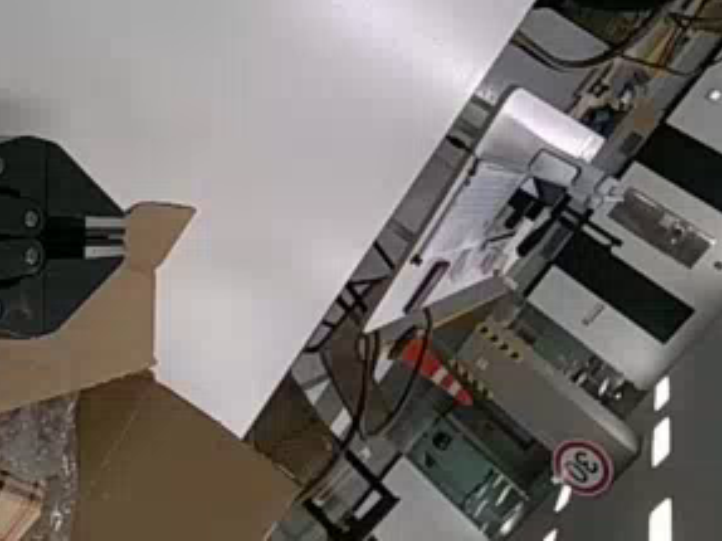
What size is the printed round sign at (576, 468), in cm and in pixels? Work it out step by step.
Real size ≈ 44.0 cm
Opposite edges: (554, 468), (612, 468)
Size in pixels = 612 − 554 = 58 px
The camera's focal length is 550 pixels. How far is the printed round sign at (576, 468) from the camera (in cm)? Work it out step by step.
Distance = focal length × real size ÷ size in pixels = 550 × 44.0 ÷ 58 = 417.2 cm
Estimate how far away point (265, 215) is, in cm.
43.1
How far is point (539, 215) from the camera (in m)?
1.33
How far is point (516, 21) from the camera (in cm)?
50.9
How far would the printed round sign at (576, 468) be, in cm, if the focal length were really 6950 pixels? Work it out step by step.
Distance = focal length × real size ÷ size in pixels = 6950 × 44.0 ÷ 58 = 5272.4 cm
